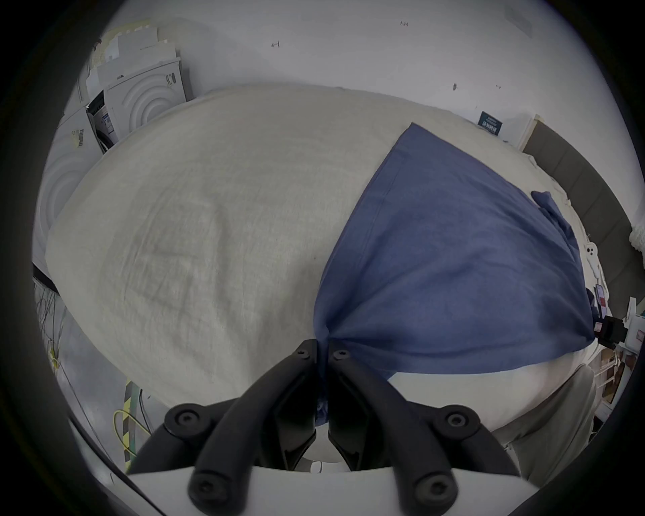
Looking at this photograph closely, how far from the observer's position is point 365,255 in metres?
0.149

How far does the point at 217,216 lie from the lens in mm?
166

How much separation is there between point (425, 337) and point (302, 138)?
30.0cm

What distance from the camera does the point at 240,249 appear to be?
0.483 feet

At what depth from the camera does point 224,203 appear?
0.176 meters

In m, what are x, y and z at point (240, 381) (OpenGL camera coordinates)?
(-0.052, -0.078, -0.097)

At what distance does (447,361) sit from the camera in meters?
0.107

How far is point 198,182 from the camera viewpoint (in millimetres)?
196

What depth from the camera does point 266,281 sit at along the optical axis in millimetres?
134

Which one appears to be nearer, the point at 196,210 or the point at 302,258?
the point at 302,258

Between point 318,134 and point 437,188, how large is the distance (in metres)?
0.200

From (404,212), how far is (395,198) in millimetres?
21

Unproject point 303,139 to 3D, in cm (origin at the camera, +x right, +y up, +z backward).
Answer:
(-3.0, 18.2, -25.4)

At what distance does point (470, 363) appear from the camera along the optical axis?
0.341 ft

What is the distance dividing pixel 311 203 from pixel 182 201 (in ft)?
0.510

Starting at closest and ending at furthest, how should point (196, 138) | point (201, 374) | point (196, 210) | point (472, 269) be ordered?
1. point (201, 374)
2. point (472, 269)
3. point (196, 210)
4. point (196, 138)

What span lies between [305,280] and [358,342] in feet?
0.188

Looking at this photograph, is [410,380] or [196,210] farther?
[196,210]

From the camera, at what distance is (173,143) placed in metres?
0.275

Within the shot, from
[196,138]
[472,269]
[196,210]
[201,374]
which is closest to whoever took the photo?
[201,374]

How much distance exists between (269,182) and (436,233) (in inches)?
7.18

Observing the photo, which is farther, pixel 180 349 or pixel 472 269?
pixel 472 269

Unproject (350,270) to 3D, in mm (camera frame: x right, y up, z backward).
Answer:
(21, -9, -141)
